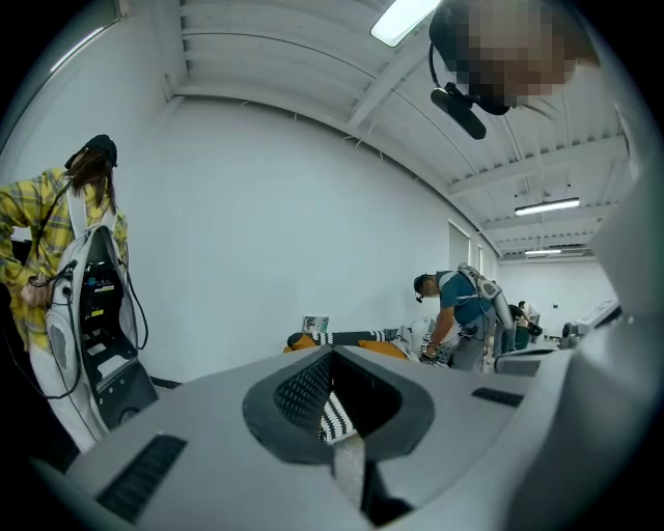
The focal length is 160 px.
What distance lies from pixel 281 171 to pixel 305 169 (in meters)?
0.231

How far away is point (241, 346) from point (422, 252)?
2.327 meters

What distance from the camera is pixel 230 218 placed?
3.496 feet

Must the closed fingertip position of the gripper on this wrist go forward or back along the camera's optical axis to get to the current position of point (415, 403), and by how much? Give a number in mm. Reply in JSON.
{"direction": "back", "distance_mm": 63}

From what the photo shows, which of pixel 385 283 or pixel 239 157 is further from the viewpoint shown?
pixel 385 283

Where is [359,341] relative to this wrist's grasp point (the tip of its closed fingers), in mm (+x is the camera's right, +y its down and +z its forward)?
(269, 666, 1306)

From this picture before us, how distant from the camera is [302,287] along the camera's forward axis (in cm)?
128.2

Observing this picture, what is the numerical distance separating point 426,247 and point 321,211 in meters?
1.616

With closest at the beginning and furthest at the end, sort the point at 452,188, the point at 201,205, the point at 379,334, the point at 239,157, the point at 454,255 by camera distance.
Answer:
the point at 201,205
the point at 239,157
the point at 379,334
the point at 452,188
the point at 454,255

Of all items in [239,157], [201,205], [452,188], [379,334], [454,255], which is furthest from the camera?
[454,255]

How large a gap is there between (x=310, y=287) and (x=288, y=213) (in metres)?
0.661

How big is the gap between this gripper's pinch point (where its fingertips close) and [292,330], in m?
1.258

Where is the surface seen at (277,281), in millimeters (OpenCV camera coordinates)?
(-422, 112, 1202)

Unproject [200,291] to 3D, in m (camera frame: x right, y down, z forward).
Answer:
(-0.963, 0.182, 0.959)

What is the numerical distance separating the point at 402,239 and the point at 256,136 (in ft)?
6.303

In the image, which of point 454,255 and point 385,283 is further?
point 454,255

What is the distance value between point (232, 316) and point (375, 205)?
1.739 m

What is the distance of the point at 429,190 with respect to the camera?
2.175 m

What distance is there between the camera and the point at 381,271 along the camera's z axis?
163.8 cm

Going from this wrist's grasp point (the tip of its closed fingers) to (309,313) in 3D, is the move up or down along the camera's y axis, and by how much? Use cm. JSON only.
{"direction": "down", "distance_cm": 34.2}

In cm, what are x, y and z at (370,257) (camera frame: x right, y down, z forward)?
(41.4, -10.1, 158.7)

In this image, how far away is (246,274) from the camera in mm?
1106

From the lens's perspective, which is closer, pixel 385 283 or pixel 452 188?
pixel 385 283

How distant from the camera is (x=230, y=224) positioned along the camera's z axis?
1.065m

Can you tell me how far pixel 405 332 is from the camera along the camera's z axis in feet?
5.021

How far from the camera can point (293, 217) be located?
127.2cm

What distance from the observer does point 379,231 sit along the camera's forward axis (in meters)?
1.651
